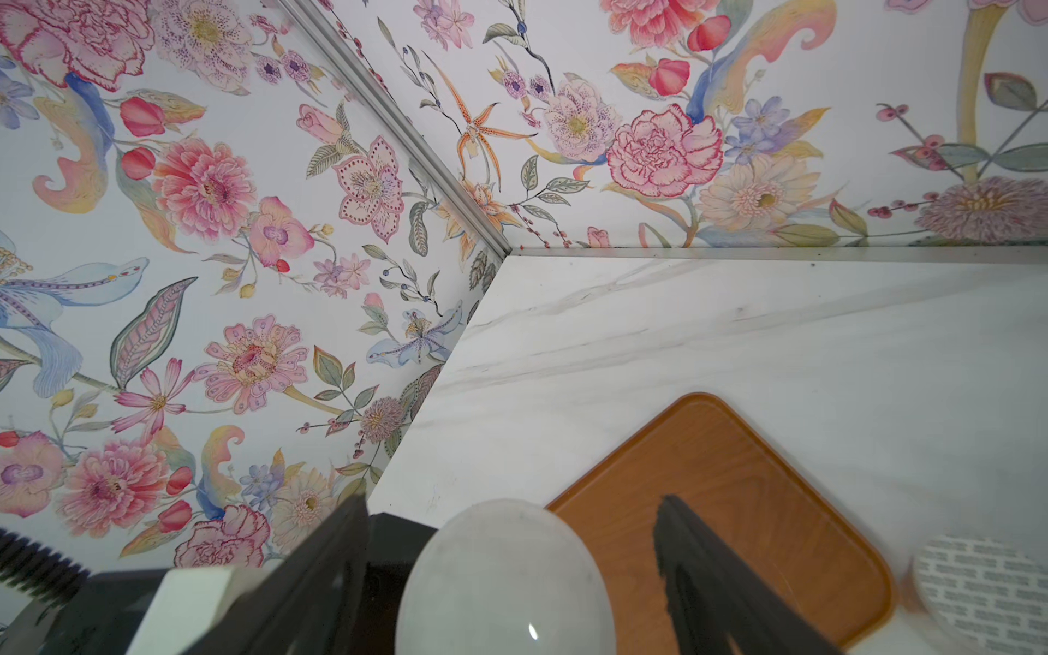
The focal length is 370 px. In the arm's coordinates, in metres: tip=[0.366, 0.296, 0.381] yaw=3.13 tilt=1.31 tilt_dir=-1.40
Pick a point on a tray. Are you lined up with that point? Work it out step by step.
Tray: pixel (696, 453)
Spot straight below the gripper: (521, 526)
Offset right in the picture ≈ 0.007 m
Offset up in the picture ≈ 0.156 m
Picture right, in the arm's axes = (cos(yaw), sin(yaw)) = (cos(3.13), sin(3.13)) = (-1.000, 0.012)
Picture up, in the arm's axes = (-sin(yaw), cos(yaw)) = (-0.012, -1.000)
Move = offset right × picture right + offset up × picture up = 0.007 × (-1.000, 0.012) + 0.156 × (-0.012, -1.000) = (-0.009, -0.156) m
Goal = tip + move = (0.366, 0.296) + (-0.009, -0.156) = (0.357, 0.140) m
Distance to move = √((-0.009)² + (-0.156)²) = 0.156 m
Lined up (within 0.02 m)? 0.156 ≥ 0.02, so no
